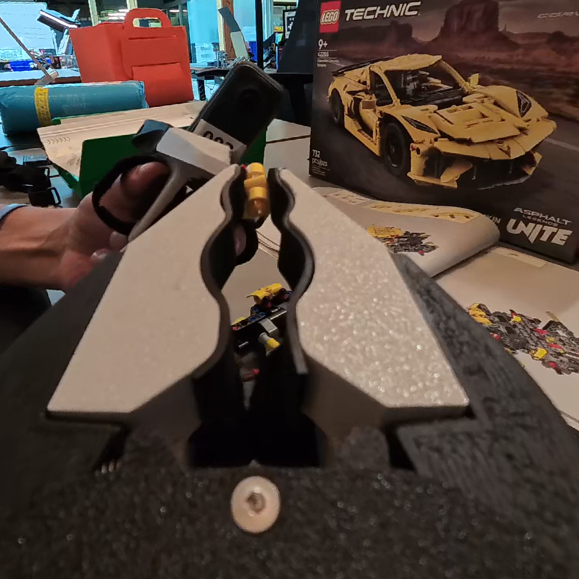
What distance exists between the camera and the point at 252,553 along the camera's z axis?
0.052 meters

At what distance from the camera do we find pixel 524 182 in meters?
0.417

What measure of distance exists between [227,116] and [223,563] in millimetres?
278

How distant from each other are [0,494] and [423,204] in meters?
0.518

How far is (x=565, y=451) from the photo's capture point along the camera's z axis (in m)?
0.066

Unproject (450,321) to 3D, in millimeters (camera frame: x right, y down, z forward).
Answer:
(30, 4, 83)

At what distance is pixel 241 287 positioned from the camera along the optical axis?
0.381 meters

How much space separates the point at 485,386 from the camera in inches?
2.88

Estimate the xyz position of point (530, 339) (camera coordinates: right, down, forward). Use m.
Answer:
(0.169, 0.029, 0.320)

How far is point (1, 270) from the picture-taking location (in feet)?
0.987

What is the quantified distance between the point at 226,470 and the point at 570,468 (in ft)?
0.152

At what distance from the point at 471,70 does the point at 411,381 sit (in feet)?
1.479

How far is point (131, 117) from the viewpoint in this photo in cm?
66.4

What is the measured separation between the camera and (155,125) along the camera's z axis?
200 millimetres

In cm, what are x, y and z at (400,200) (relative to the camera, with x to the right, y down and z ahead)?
(14.2, -12.4, 54.0)

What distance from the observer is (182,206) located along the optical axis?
0.352ft
